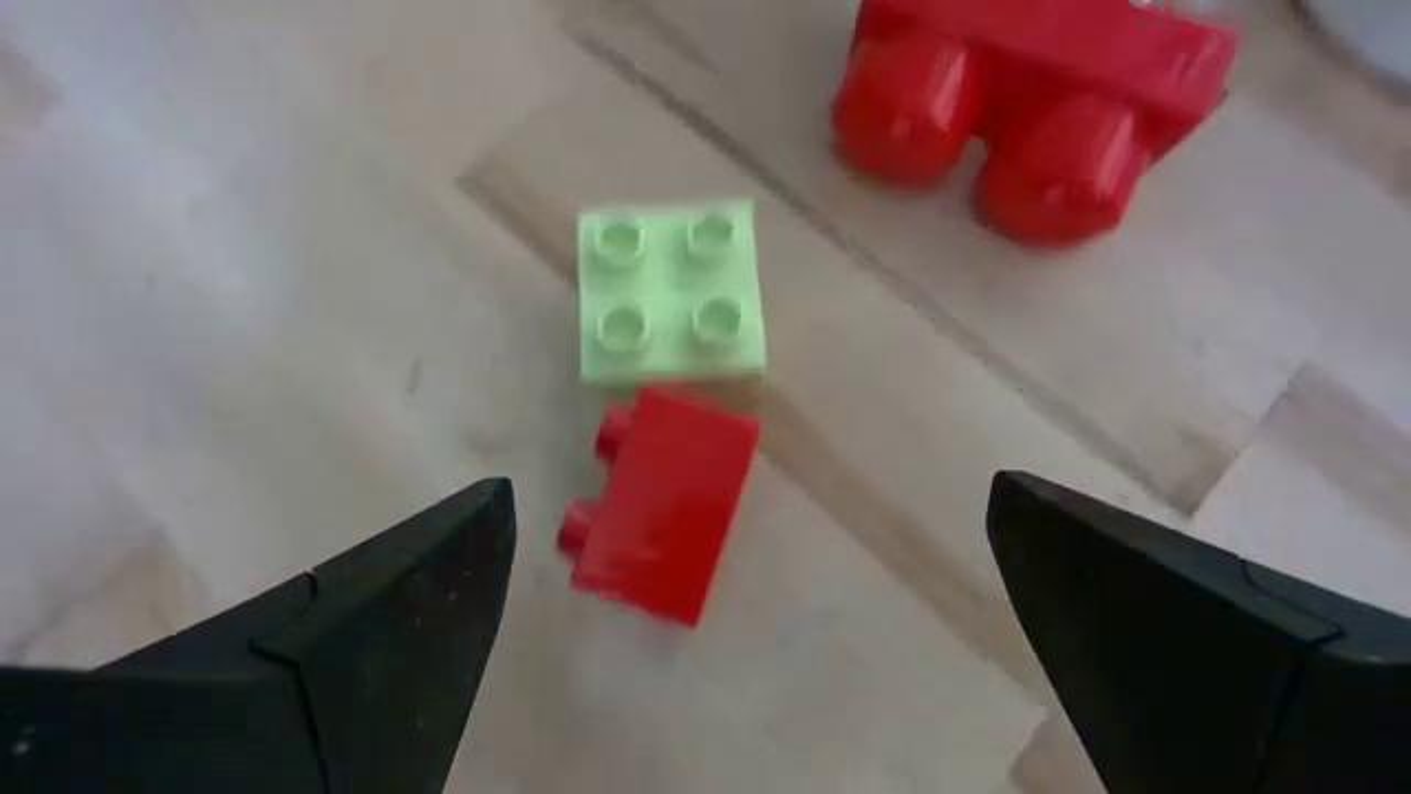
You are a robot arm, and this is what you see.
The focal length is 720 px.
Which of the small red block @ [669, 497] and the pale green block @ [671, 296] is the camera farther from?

The pale green block is farther.

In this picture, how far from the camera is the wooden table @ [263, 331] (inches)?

It's 5.7 inches away.

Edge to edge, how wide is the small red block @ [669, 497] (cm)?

My estimate is 1.9 centimeters.

